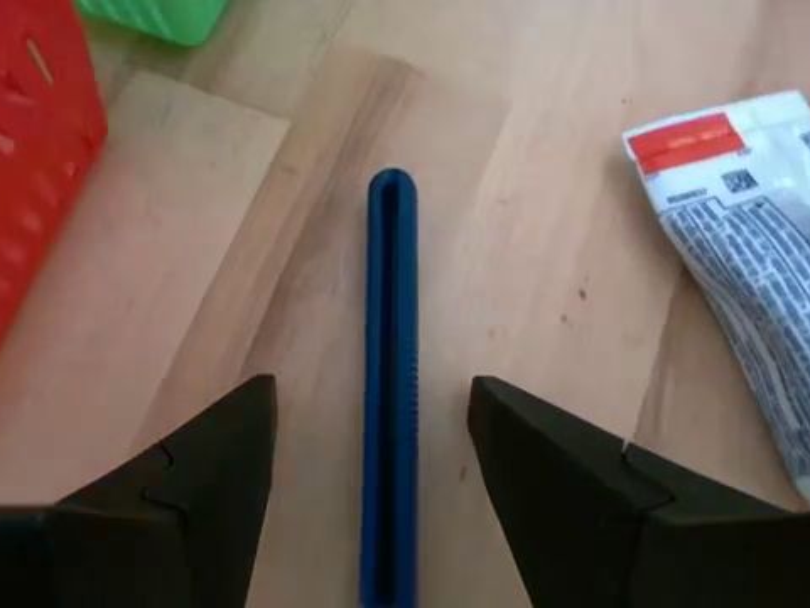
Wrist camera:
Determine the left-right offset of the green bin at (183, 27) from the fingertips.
Left: 4 centimetres.
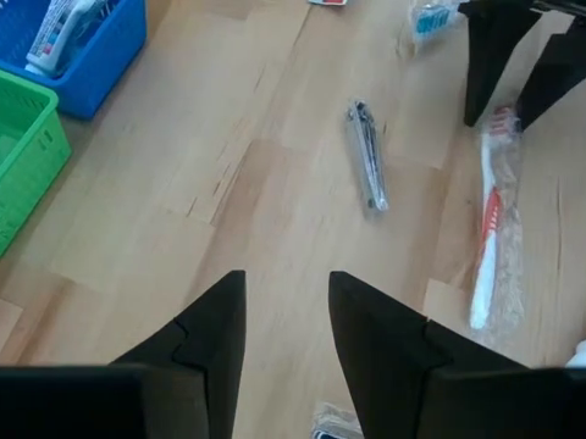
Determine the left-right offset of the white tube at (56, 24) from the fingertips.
Left: 15 centimetres.
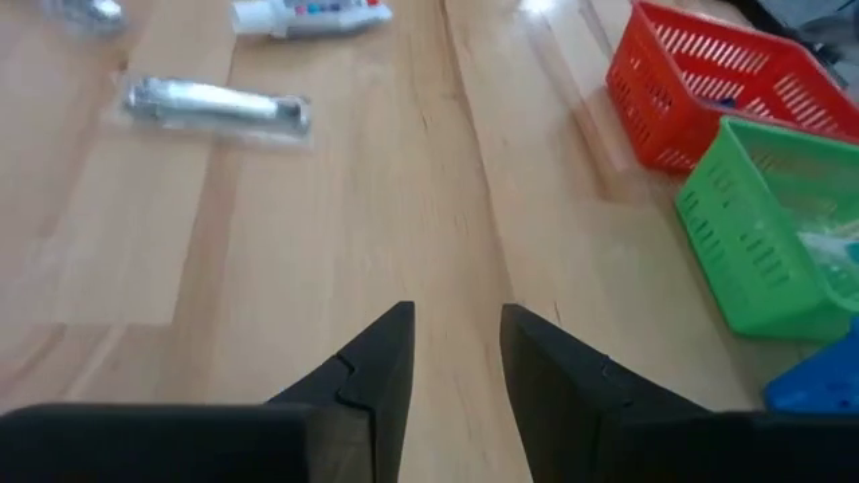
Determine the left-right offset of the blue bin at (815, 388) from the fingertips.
Right: 15 centimetres.
